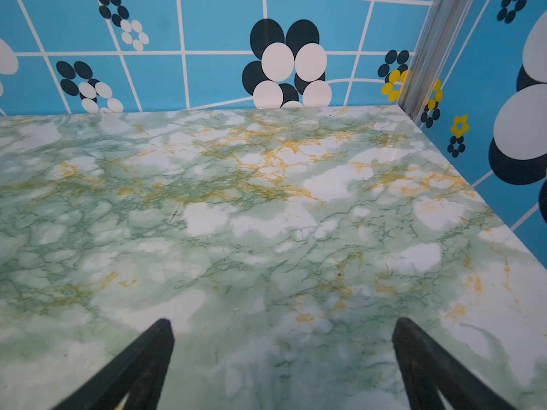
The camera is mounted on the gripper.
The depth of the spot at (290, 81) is 39.8 centimeters.
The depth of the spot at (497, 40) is 29.3 centimeters.
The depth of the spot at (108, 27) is 31.9 centimeters.
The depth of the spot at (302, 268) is 19.8 centimeters.
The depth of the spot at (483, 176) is 32.0 centimeters.
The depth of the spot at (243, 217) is 23.4 centimeters.
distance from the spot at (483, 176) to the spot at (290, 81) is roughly 32.4 centimeters
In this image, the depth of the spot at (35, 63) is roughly 33.5 centimeters.
